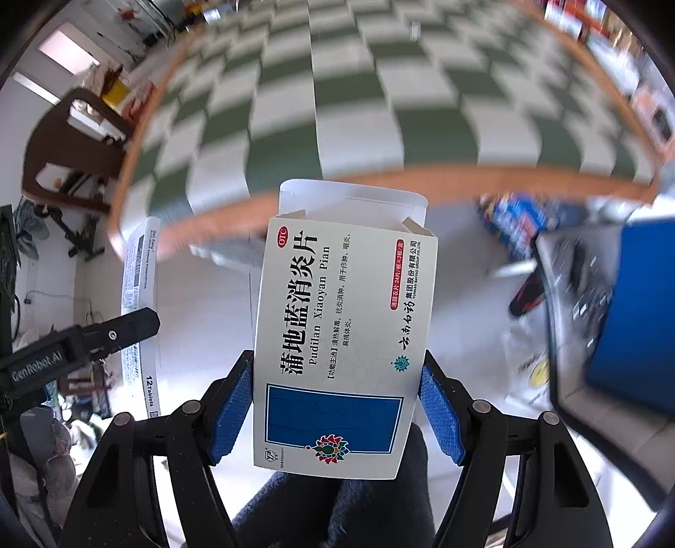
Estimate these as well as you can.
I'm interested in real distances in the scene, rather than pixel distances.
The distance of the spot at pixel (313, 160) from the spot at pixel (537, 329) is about 98.4 cm.
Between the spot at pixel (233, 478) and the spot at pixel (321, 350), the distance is 124.7 cm.
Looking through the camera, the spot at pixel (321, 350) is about 11.7 cm away.
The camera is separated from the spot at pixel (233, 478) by 89.3 cm.
